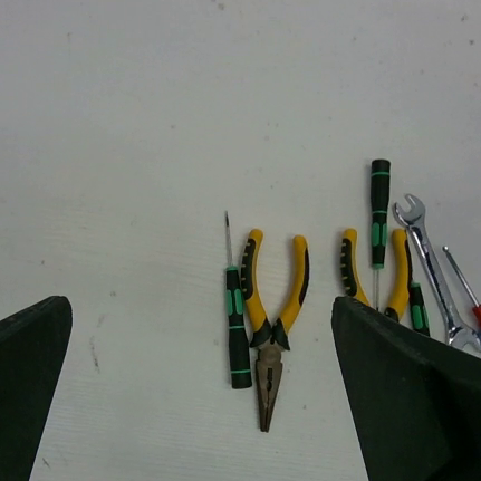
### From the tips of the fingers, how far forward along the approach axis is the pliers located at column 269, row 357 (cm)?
7.5

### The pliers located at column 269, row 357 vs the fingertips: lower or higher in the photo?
lower

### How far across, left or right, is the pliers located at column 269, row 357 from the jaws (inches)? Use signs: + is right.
1.9

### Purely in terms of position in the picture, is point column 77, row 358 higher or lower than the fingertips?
lower

